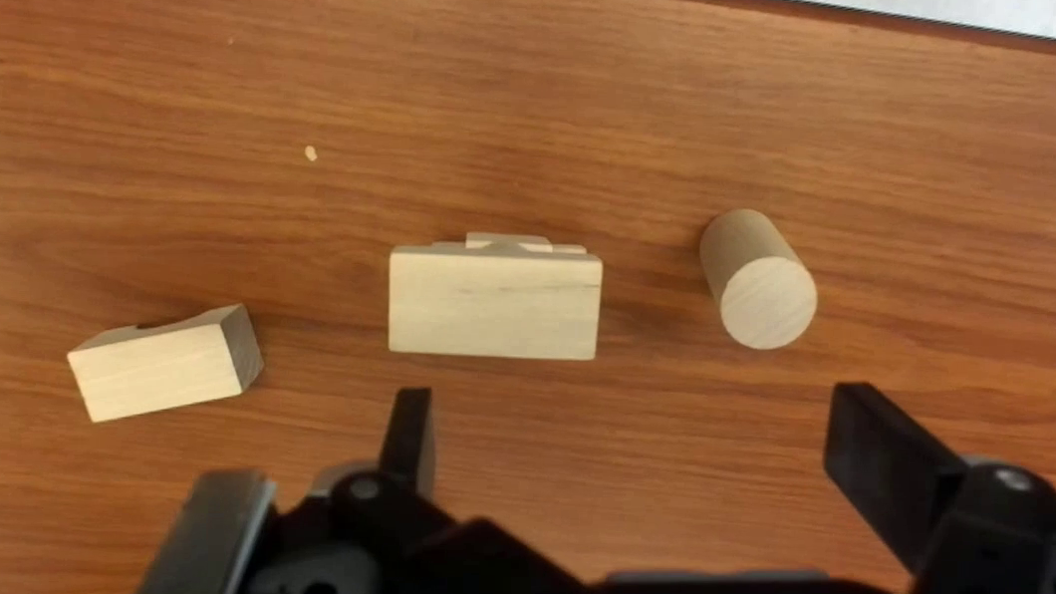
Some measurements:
> Would the rectangular block at x=180, y=363 go between two walls 3 inches apart?
yes
> Please report the distance between the lens and the rectangular block at x=180, y=363. Round it.
11 inches
